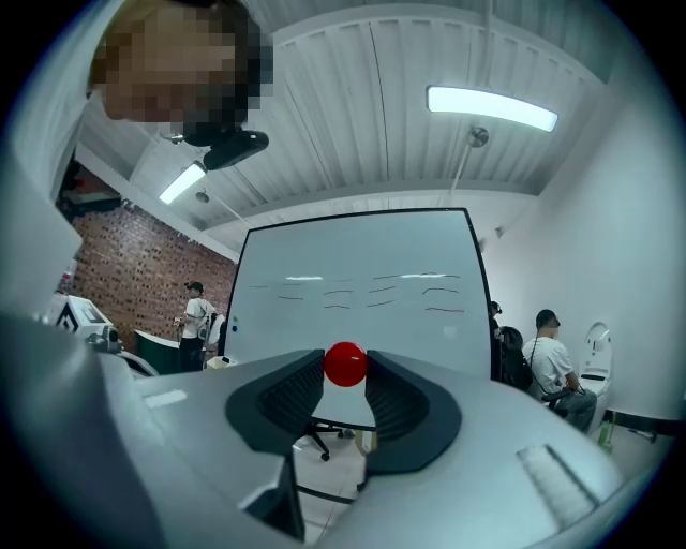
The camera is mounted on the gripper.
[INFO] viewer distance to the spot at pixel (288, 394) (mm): 62
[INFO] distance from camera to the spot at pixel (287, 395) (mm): 61
